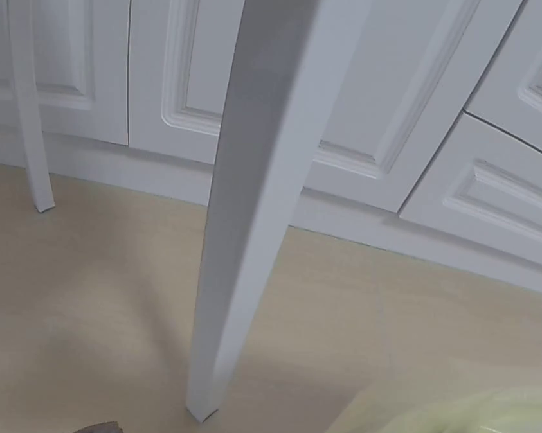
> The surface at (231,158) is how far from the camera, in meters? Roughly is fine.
0.11 meters
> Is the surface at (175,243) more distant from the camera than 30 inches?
nope
